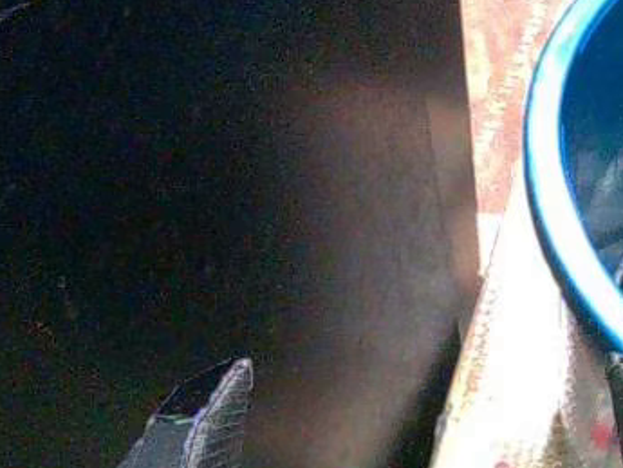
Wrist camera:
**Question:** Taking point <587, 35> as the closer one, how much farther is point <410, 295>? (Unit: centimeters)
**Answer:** 15.5 cm.

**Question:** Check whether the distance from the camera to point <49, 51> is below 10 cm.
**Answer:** No.

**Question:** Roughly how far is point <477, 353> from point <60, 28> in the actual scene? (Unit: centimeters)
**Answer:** Close to 44.0 cm.

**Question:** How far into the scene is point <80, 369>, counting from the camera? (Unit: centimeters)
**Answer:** About 19.6 cm from the camera.

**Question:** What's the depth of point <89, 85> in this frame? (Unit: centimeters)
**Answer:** I'd estimate 18.3 cm.

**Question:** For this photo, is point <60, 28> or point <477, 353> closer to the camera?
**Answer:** That would be point <60, 28>.

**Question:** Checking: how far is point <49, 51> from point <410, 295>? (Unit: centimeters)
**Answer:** Close to 33.0 cm.

